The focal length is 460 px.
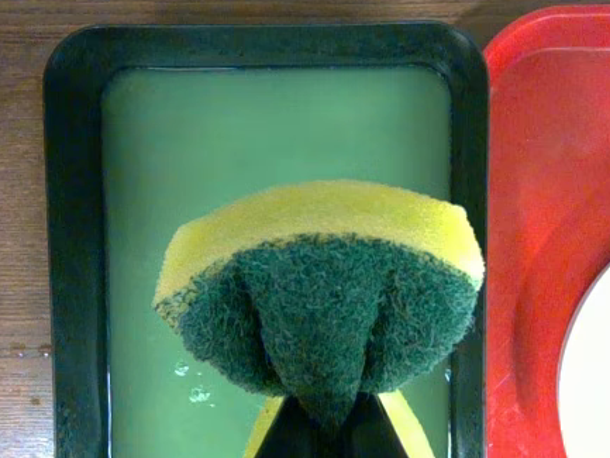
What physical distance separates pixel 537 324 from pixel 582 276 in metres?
0.033

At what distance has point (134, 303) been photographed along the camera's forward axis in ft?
0.785

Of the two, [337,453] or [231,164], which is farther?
[231,164]

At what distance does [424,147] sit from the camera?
22.4cm

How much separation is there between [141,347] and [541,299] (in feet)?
0.673

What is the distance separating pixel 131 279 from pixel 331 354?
0.193 m

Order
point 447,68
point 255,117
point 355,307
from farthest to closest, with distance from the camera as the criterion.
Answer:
1. point 255,117
2. point 447,68
3. point 355,307

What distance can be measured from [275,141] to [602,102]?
0.542 ft

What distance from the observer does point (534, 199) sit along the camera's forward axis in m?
0.222

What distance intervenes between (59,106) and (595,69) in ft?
0.831

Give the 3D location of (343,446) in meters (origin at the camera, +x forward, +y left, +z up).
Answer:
(0.066, -0.006, -0.032)

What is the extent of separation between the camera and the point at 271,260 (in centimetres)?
6.2

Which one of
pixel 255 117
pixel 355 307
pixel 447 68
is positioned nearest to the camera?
pixel 355 307

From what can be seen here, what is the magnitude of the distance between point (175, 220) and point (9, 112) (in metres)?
0.106

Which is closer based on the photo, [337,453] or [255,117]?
[337,453]

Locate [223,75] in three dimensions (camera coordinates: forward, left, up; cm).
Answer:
(23.2, 4.0, 7.7)

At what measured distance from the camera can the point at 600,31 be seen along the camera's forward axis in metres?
0.213

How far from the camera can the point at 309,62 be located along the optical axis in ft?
0.740

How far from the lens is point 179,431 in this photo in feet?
0.786

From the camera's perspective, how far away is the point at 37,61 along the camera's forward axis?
0.809ft

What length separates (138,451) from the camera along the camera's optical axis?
9.50 inches

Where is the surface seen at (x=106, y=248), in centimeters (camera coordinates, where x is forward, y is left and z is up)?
(23.8, 10.0, -1.0)
